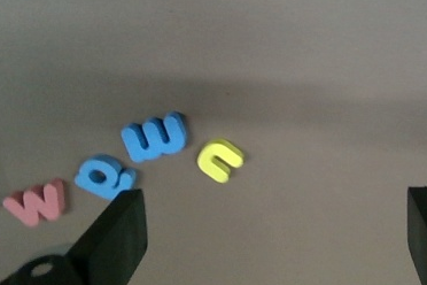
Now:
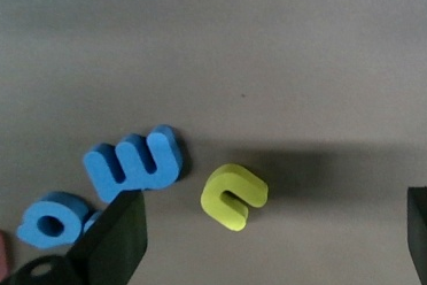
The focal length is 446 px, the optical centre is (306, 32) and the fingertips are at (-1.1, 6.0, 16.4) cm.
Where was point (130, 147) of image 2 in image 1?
[152, 126]
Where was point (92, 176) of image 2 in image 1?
[126, 144]
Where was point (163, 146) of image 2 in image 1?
[174, 126]
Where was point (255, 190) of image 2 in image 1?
[235, 155]
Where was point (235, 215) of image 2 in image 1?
[221, 172]
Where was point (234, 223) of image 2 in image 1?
[220, 177]
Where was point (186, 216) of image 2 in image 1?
[188, 172]
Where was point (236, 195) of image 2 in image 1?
[222, 159]
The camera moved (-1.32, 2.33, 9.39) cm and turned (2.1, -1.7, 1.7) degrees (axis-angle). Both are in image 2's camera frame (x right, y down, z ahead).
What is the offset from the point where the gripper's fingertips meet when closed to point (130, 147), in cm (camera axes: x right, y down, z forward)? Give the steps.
In image 1: (152, 126)
Lens distortion: small
Without the rotation = (152, 126) rotated by (-2.1, 1.7, -1.7) degrees = (168, 147)
Shift in x = 168 - 130 = 38 px
Pixels from centre = 168 - 306 = -138 px
Depth = (focal length * move right - pixels from centre * move ahead) / shift = (446 * (-1.32) - (-138) * 9.39) / 38 = (-588.72 - (-1295.82)) / 38 = 707.1 / 38 = 18.6 cm
Right of the camera = (x - centre x) * depth / focal length = (130 - 306) * 18.6 / 446 = -7.3 cm
Down from the camera = (y - centre y) * depth / focal length = (147 - 32) * 18.6 / 446 = 4.8 cm
From the fingertips = (right, down, depth) - fingertips = (-7.3, 4.8, 18.6) - (-1.1, 6.0, 16.4) = (-6.2, -1.2, 2.2) cm
Is that point where the fingertips would close? no
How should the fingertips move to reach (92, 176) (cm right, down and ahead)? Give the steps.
In image 1: (126, 144)
Lens distortion: small
Without the rotation = (126, 144) rotated by (-2.1, 1.7, -1.7) degrees = (143, 165)
Shift in x = 143 - 92 = 51 px
Pixels from centre = 143 - 306 = -163 px
Depth = (focal length * move right - pixels from centre * move ahead) / shift = (446 * (-1.32) - (-163) * 9.39) / 51 = (-588.72 - (-1530.57)) / 51 = 941.85 / 51 = 18.5 cm
Right of the camera = (x - centre x) * depth / focal length = (92 - 306) * 18.5 / 446 = -8.9 cm
Down from the camera = (y - centre y) * depth / focal length = (176 - 32) * 18.5 / 446 = 6.0 cm
From the fingertips = (right, down, depth) - fingertips = (-8.9, 6.0, 18.5) - (-1.1, 6.0, 16.4) = (-7.8, 0.0, 2.1) cm
Is that point where the fingertips would close? no
